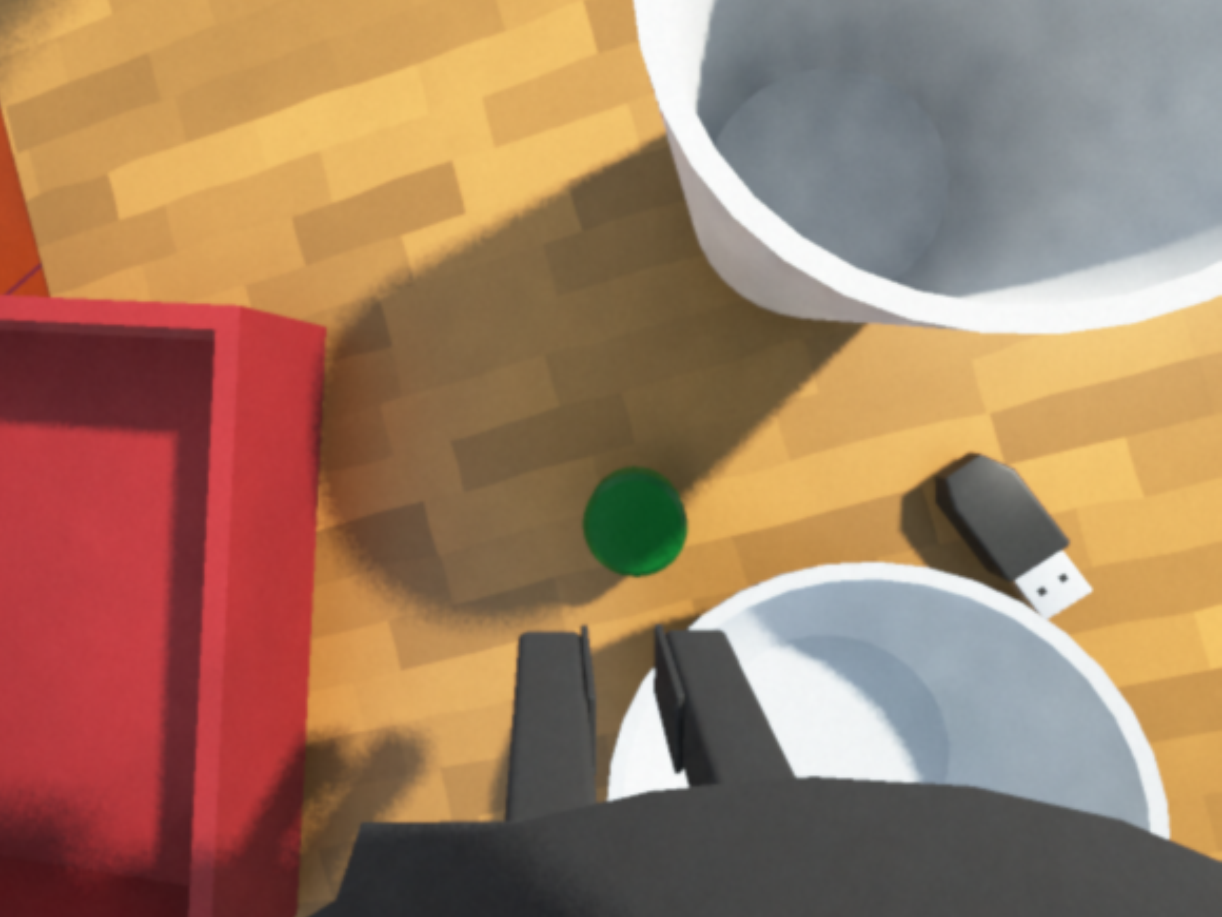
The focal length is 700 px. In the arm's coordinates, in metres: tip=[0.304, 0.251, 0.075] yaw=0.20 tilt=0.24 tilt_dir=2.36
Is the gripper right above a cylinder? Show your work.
Cylinder: pixel (635, 521)
Where the gripper would land: (627, 570)
Gap right in the image ≈ 0.001 m
Gap up in the image ≈ 0.011 m
Image right, in the arm's axes = (cos(yaw), sin(yaw)) = (cos(0.20), sin(0.20)) = (0.980, 0.199)
Image up, in the arm's axes = (-sin(yaw), cos(yaw)) = (-0.199, 0.980)
Move = gap right × image right + gap up × image up = 0.001 × (0.980, 0.199) + 0.011 × (-0.199, 0.980) = (-0.001, 0.011) m
Goal = tip + move = (0.304, 0.251) + (-0.001, 0.011) = (0.303, 0.262) m
Length of the move = √((-0.001)² + 0.011²) = 0.011 m
Lined up (within 0.02 m)? 0.011 < 0.02, so yes
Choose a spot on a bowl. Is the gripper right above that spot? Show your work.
Bowl: pixel (919, 692)
Where the gripper would land: (627, 570)
Gap right in the image ≈ 0.065 m
Gap up in the image ≈ -0.031 m
Image right, in the arm's axes = (cos(yaw), sin(yaw)) = (cos(0.20), sin(0.20)) = (0.980, 0.199)
Image up, in the arm's axes = (-sin(yaw), cos(yaw)) = (-0.199, 0.980)
Move = gap right × image right + gap up × image up = 0.065 × (0.980, 0.199) + (-0.031) × (-0.199, 0.980) = (0.070, -0.017) m
Goal = tip + move = (0.304, 0.251) + (0.070, -0.017) = (0.374, 0.234) m
Length of the move = √(0.070² + (-0.017)²) = 0.072 m
Lined up (within 0.02 m)? 0.072 ≥ 0.02, so no
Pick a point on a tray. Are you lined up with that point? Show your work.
Tray: pixel (91, 608)
Where the gripper would land: (627, 570)
Gap right in the image ≈ -0.145 m
Gap up in the image ≈ -0.017 m
Image right, in the arm's axes = (cos(yaw), sin(yaw)) = (cos(0.20), sin(0.20)) = (0.980, 0.199)
Image up, in the arm's axes = (-sin(yaw), cos(yaw)) = (-0.199, 0.980)
Move = gap right × image right + gap up × image up = -0.145 × (0.980, 0.199) + (-0.017) × (-0.199, 0.980) = (-0.139, -0.046) m
Goal = tip + move = (0.304, 0.251) + (-0.139, -0.046) = (0.165, 0.205) m
Length of the move = √((-0.139)² + (-0.046)²) = 0.146 m
Lined up (within 0.02 m)? 0.146 ≥ 0.02, so no
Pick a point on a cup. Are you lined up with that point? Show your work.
Cup: pixel (944, 110)
Where the gripper would land: (627, 570)
Gap right in the image ≈ 0.069 m
Gap up in the image ≈ 0.099 m
Image right, in the arm's axes = (cos(yaw), sin(yaw)) = (cos(0.20), sin(0.20)) = (0.980, 0.199)
Image up, in the arm's axes = (-sin(yaw), cos(yaw)) = (-0.199, 0.980)
Move = gap right × image right + gap up × image up = 0.069 × (0.980, 0.199) + 0.099 × (-0.199, 0.980) = (0.048, 0.111) m
Goal = tip + move = (0.304, 0.251) + (0.048, 0.111) = (0.352, 0.362) m
Length of the move = √(0.048² + 0.111²) = 0.121 m
Lined up (within 0.02 m)? 0.121 ≥ 0.02, so no
